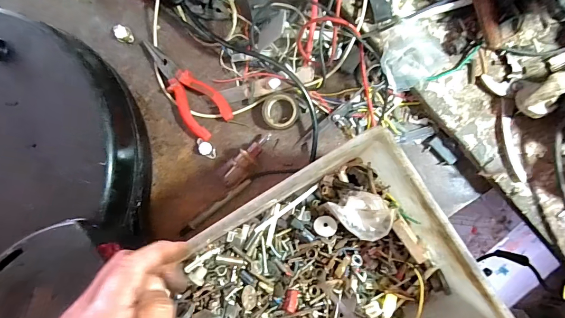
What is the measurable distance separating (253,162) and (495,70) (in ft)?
0.927

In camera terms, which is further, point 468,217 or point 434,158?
point 468,217

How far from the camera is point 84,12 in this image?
0.462 meters

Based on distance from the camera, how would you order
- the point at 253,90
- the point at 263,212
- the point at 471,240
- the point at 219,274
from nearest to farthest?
the point at 219,274 → the point at 263,212 → the point at 253,90 → the point at 471,240

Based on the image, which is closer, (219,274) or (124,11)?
(219,274)

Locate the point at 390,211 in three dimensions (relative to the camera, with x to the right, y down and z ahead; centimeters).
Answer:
(10.0, 4.8, 31.6)

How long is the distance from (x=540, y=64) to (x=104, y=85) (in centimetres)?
45.4

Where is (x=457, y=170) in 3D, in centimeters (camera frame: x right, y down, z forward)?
(20.1, 1.3, 39.4)

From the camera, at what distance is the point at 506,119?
353 mm

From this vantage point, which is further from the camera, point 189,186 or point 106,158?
point 189,186

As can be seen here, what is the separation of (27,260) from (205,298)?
172 mm

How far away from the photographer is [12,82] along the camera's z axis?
1.186 feet

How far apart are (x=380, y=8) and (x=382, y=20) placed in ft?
0.042

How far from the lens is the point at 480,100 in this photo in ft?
1.195

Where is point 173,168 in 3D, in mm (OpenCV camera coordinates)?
(-141, 13, 444)

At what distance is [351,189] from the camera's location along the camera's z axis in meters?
0.341

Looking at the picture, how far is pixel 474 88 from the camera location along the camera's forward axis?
365 mm

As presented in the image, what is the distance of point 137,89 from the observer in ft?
1.486

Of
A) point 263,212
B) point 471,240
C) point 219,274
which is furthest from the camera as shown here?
point 471,240

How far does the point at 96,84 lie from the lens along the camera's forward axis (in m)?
0.351

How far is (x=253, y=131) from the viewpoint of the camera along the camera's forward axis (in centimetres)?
43.0

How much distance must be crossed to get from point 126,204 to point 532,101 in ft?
1.374

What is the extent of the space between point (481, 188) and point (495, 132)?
0.067 metres
